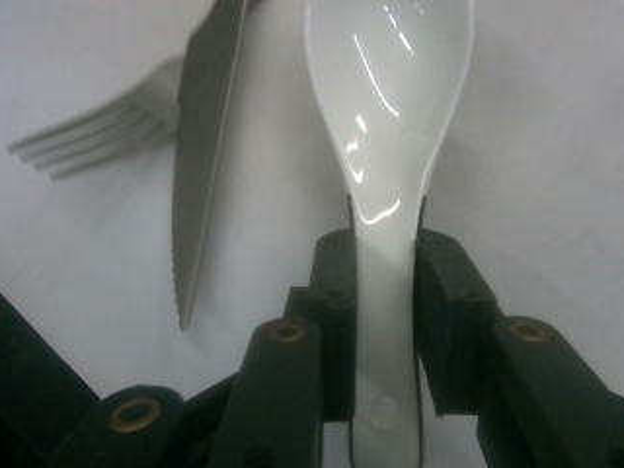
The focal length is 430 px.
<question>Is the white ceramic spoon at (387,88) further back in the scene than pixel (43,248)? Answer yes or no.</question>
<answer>no</answer>
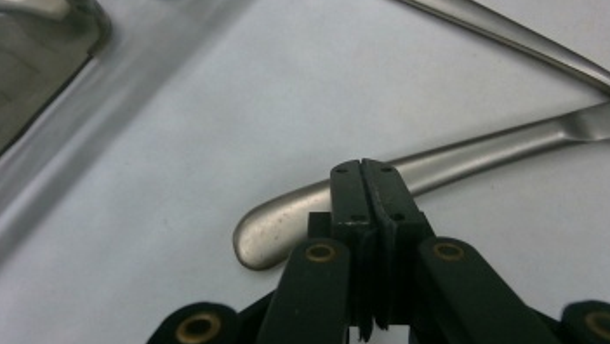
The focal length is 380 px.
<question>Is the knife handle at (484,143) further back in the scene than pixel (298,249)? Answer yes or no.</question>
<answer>yes</answer>
